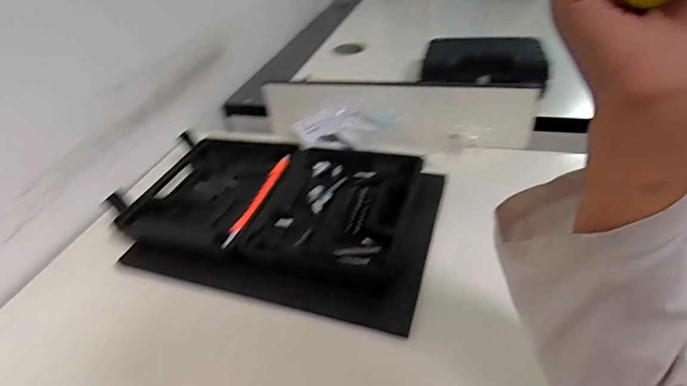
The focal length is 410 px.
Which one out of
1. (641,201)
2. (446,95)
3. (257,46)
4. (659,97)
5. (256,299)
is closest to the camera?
(659,97)

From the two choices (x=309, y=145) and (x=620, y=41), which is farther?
(x=309, y=145)

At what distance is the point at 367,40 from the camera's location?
1.28 metres

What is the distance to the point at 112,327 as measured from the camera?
1.357 ft

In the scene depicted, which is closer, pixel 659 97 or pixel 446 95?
pixel 659 97

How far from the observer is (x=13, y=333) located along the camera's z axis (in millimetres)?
398

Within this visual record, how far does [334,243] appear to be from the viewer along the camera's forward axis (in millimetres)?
428

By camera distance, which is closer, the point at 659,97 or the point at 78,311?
the point at 659,97

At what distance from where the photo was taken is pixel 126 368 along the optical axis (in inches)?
14.87

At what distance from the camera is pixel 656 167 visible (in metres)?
0.19

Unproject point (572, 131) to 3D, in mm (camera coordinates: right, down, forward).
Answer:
(359, -96, 642)

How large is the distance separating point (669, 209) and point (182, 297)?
16.46 inches

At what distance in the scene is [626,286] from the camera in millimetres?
212

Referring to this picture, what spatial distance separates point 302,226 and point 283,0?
889mm

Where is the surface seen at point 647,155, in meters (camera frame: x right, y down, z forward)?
(0.137, -0.017, 0.185)

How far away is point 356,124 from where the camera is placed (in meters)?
0.59

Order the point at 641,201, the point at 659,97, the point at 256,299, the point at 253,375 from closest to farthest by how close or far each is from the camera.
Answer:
1. the point at 659,97
2. the point at 641,201
3. the point at 253,375
4. the point at 256,299

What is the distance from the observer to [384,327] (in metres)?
0.38

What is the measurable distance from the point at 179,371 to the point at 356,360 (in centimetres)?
16.2

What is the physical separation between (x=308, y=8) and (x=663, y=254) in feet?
3.76

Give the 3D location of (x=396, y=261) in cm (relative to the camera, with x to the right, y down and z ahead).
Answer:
(5.3, 6.8, 41.1)

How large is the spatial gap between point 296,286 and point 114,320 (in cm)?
19.2

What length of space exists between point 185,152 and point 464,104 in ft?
1.35
